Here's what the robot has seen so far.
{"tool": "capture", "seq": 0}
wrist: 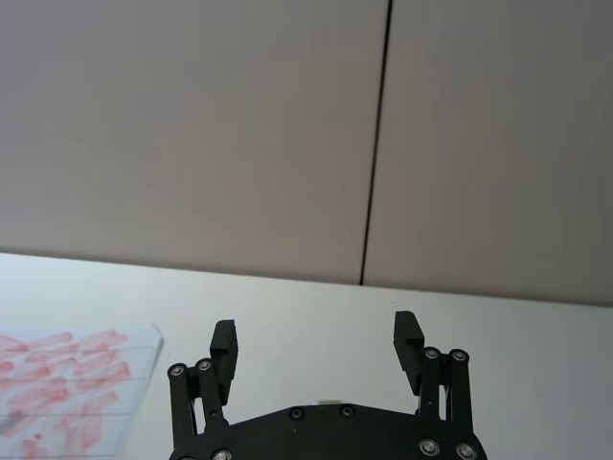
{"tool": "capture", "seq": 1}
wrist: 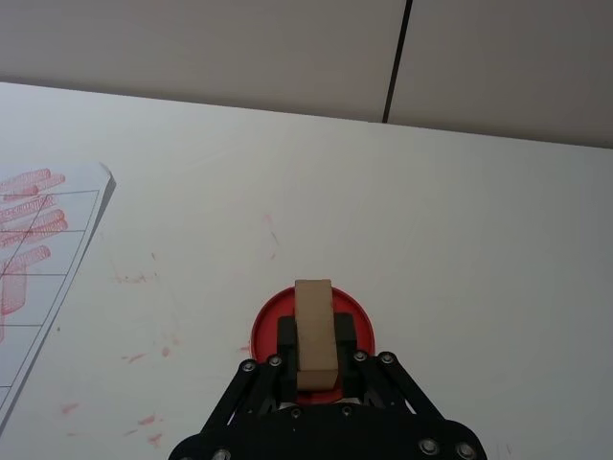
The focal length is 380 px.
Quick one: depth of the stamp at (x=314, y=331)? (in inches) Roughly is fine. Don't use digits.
Six inches.
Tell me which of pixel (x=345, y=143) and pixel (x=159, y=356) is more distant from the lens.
Pixel (x=345, y=143).
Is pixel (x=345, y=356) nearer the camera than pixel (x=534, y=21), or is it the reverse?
Pixel (x=345, y=356).
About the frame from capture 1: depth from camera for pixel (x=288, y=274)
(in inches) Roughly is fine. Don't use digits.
Ten inches.
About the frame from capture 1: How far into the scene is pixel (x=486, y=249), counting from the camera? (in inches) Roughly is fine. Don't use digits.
Ten inches.
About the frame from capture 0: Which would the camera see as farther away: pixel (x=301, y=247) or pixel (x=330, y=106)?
Pixel (x=301, y=247).
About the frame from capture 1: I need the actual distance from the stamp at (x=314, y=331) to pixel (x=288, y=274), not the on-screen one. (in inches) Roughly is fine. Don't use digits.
Three inches.
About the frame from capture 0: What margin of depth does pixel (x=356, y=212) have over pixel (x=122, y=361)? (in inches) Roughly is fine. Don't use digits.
Four inches.
